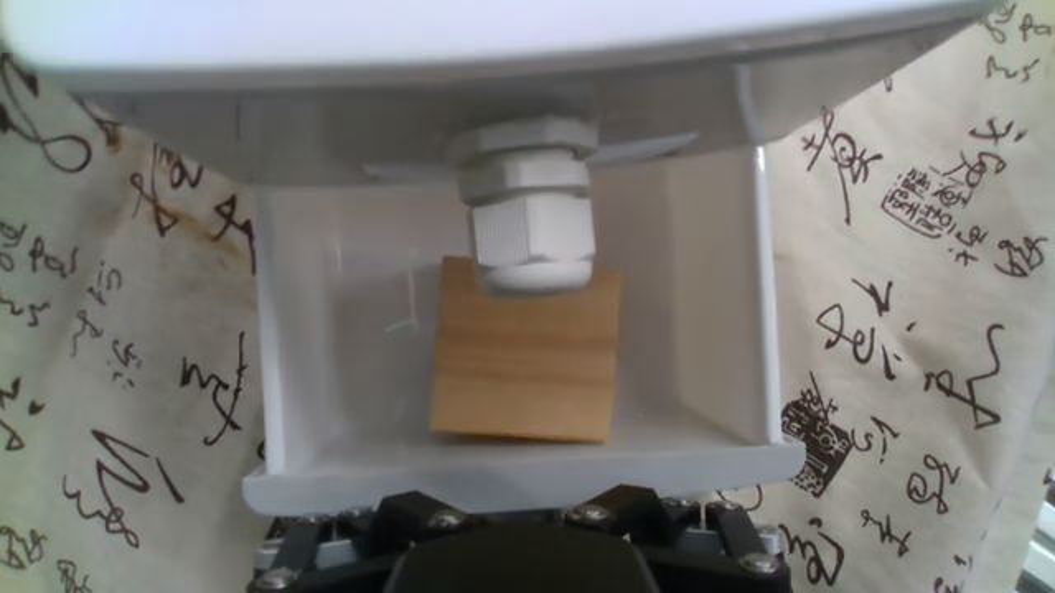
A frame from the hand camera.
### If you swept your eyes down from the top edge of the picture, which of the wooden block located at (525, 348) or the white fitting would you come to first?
the white fitting

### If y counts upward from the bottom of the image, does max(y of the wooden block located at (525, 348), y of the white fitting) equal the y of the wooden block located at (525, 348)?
no

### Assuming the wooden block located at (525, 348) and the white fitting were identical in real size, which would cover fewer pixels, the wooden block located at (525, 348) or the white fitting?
the wooden block

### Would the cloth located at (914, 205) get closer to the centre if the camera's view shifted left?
no

